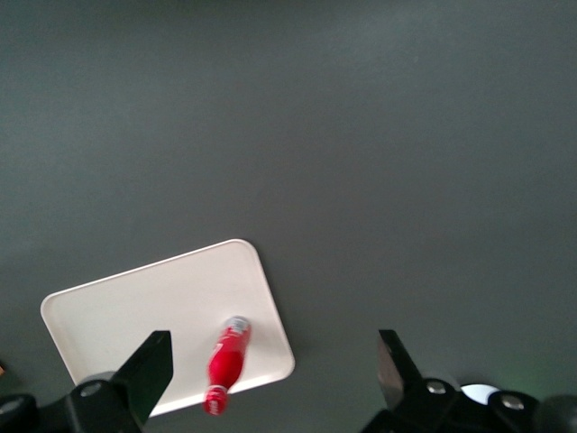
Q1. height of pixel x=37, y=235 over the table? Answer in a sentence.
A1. Its height is 0 millimetres.

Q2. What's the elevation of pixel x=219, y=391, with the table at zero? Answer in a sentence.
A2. It's 176 millimetres up.

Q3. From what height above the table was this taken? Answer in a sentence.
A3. It's 541 millimetres up.

